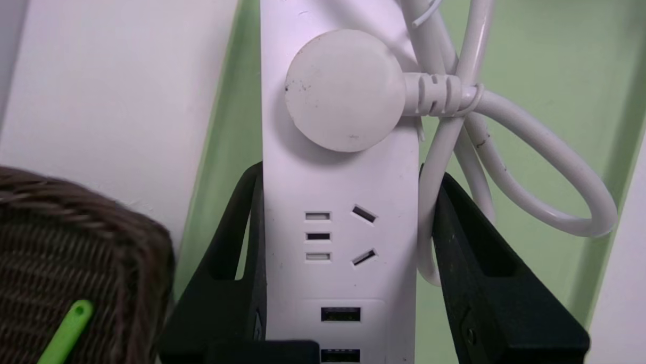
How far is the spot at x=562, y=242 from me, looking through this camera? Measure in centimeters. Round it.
The spot at x=562, y=242 sits about 23 centimeters away.

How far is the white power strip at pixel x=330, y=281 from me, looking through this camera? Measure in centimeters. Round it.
The white power strip at pixel x=330, y=281 sits about 12 centimeters away.

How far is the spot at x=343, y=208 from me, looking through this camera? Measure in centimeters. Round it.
The spot at x=343, y=208 sits about 11 centimeters away.

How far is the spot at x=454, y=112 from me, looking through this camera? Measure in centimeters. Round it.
The spot at x=454, y=112 sits about 10 centimeters away.

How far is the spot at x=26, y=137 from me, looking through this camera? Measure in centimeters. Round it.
The spot at x=26, y=137 sits about 26 centimeters away.

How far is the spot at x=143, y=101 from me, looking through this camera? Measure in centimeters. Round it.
The spot at x=143, y=101 sits about 25 centimeters away.

